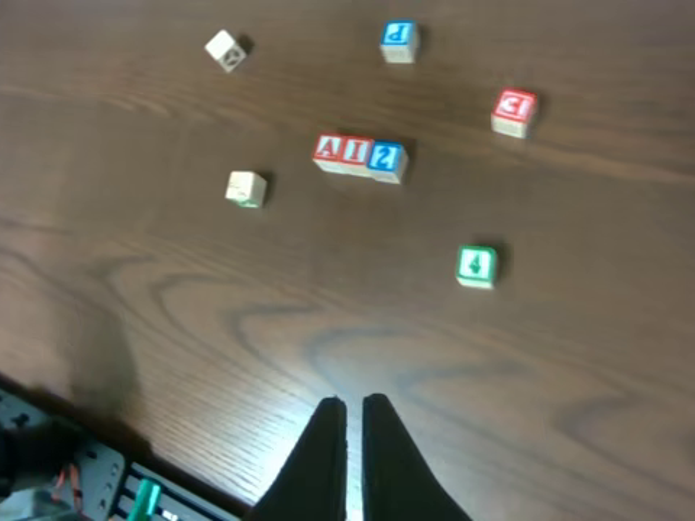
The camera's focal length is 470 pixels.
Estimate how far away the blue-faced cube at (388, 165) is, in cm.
44.6
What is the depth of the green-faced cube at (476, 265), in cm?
40.1
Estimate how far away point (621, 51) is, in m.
0.434
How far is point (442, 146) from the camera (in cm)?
47.0
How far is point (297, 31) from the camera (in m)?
0.567
